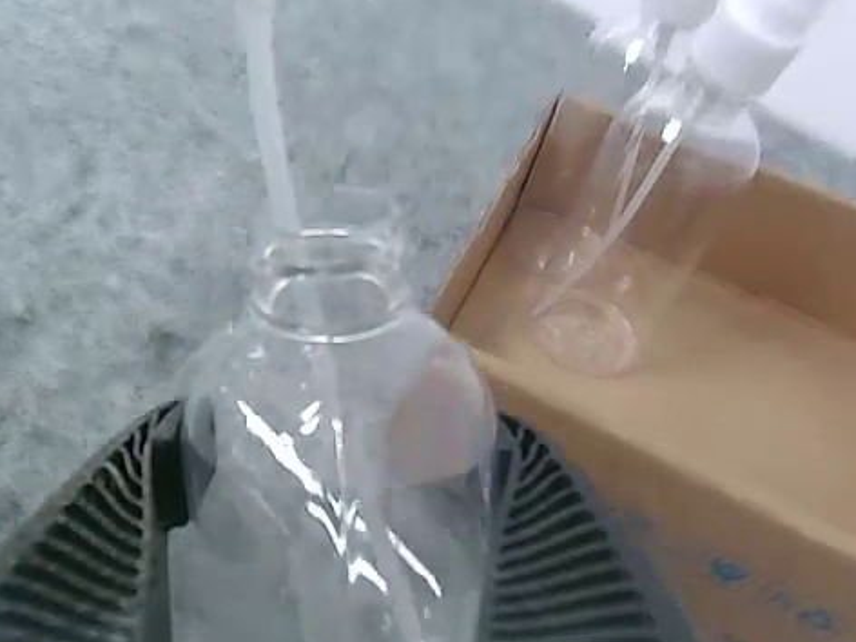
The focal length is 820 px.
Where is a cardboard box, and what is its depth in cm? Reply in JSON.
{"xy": [751, 450], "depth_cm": 25.3}
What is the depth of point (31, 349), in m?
0.240
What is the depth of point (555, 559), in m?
0.096
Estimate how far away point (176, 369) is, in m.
0.243
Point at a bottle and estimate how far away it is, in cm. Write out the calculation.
Position in the image: (340, 419)
Edges: (185, 432), (491, 454)
Span in pixels = sqrt((491 - 185)^2 + (454 - 432)^2) = 307 px
Physical span: about 4.6 cm
Depth = focal length * physical span / span in pixels = 820 * 4.6 / 307 = 12.3 cm
